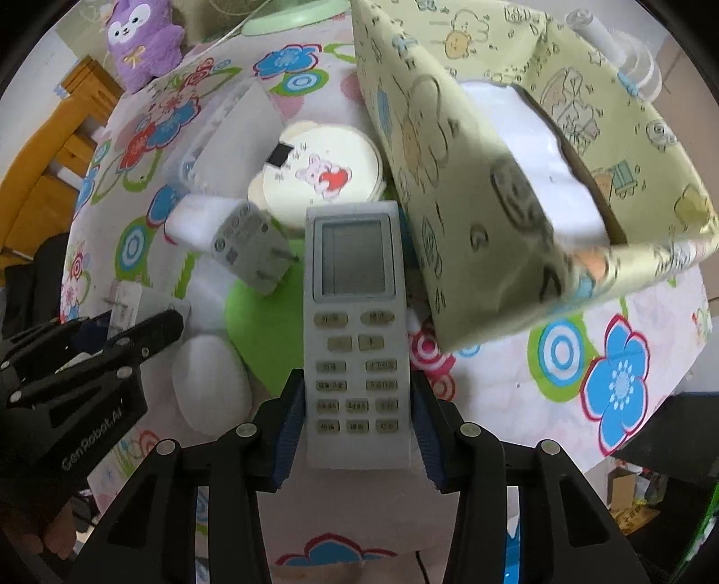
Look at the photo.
Work out how much farther the green round lid near (x=265, y=324) lies from the camera than the fabric storage box near (x=516, y=189) does. Use meters. Reply in plain English. I'd say 0.095 m.
Work out how much farther the point at (x=295, y=352) lies from the camera than the remote control near (x=357, y=332) does. Use meters. Reply in plain English. I'd say 0.022 m.
Work out how much farther the point at (x=255, y=387) lies from the camera than the point at (x=429, y=428) does. Use meters. Reply in plain English. I'd say 0.055 m.
What distance separates the remote control near (x=357, y=332) from the fabric storage box near (x=516, y=189) (meters)? Reply in plain English. roughly 0.082 m
How far off is the point at (x=306, y=270) from whoever took this picture (meters)? Reply in plain English. Depth: 0.120 m.
Looking at this photo, what's the depth of the point at (x=488, y=406) (meters)? Reply in plain English. Depth: 0.127 m.
Estimate the distance from the camera to the point at (x=280, y=499). Use meters. Reply in plain English. Roughly 0.126 m from the viewpoint.
